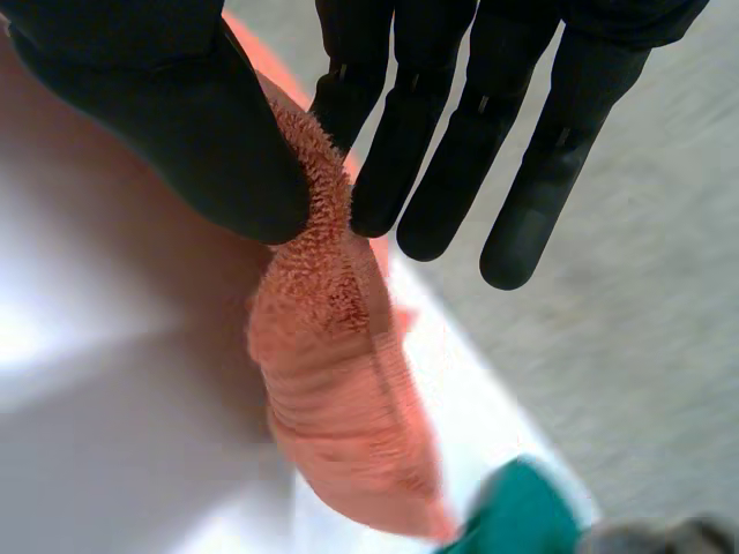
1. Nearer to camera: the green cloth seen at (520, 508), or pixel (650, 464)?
green cloth seen at (520, 508)
